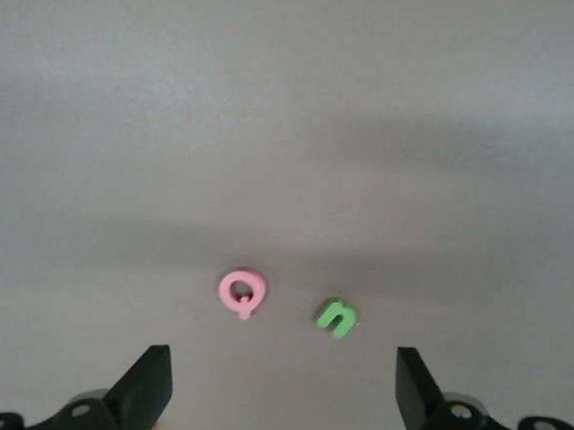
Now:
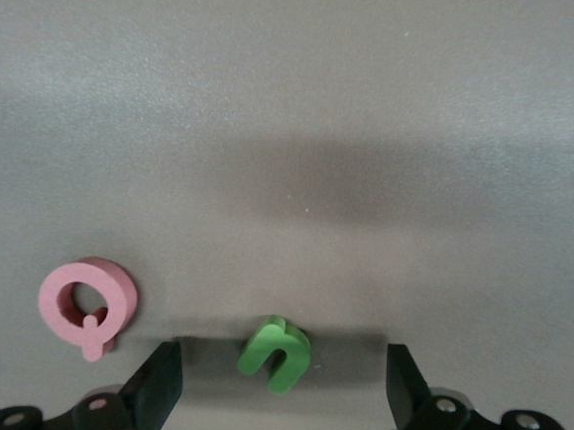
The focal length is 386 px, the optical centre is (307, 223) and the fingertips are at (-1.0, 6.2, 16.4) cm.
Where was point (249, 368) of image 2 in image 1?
[323, 324]
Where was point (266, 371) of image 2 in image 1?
[331, 325]
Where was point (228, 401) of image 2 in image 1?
[310, 341]
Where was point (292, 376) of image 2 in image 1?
[346, 328]
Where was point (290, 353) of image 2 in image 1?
[345, 316]
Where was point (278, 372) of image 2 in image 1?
[338, 325]
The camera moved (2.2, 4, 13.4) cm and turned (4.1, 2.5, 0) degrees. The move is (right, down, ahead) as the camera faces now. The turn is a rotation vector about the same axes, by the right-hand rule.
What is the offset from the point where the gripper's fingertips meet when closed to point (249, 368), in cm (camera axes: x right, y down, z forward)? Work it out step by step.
In image 1: (323, 324)
Lens distortion: small
Corrected for the turn = (323, 324) rotated by (-4.1, -2.5, 0) degrees = (306, 354)
Disparity in x = 306 − 249 = 57 px
Pixels from centre = 306 − 307 = -1 px
Depth = (focal length × move right − pixels from centre × move ahead) ÷ disparity = (386 × 2.2 − (-1) × 13.4) ÷ 57 = (849.2 − (-13.4)) ÷ 57 = 862.6 ÷ 57 = 15.1 cm
Right of the camera = (x − centre x) × depth ÷ focal length = (249 − 307) × 15.1 ÷ 386 = -2.3 cm
Down from the camera = (y − centre y) × depth ÷ focal length = (368 − 223) × 15.1 ÷ 386 = 5.7 cm
From the fingertips = (right, down, depth) − fingertips = (-2.3, 5.7, 15.1) − (-1.0, 6.2, 16.4) = (-1.3, -0.5, -1.3) cm
Between the fingers? yes
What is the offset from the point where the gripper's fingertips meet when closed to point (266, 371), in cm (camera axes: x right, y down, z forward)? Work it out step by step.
In image 1: (331, 325)
Lens distortion: small
Corrected for the turn = (331, 325) rotated by (-4.1, -2.5, 0) degrees = (314, 355)
Disparity in x = 314 − 266 = 48 px
Pixels from centre = 314 − 307 = 7 px
Depth = (focal length × move right − pixels from centre × move ahead) ÷ disparity = (386 × 2.2 − 7 × 13.4) ÷ 48 = (849.2 − 93.8) ÷ 48 = 755.4 ÷ 48 = 15.7 cm
Right of the camera = (x − centre x) × depth ÷ focal length = (266 − 307) × 15.7 ÷ 386 = -1.7 cm
Down from the camera = (y − centre y) × depth ÷ focal length = (371 − 223) × 15.7 ÷ 386 = 6.0 cm
From the fingertips = (right, down, depth) − fingertips = (-1.7, 6.0, 15.7) − (-1.0, 6.2, 16.4) = (-0.7, -0.2, -0.7) cm
Between the fingers? yes
